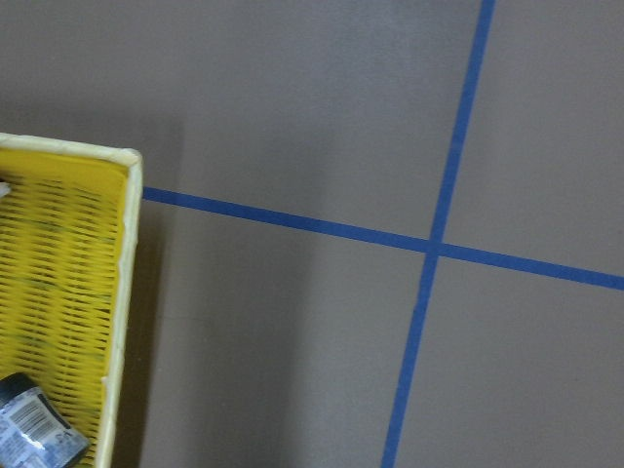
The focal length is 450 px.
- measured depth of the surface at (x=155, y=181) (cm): 36
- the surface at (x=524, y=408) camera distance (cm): 35
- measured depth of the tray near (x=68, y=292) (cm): 35
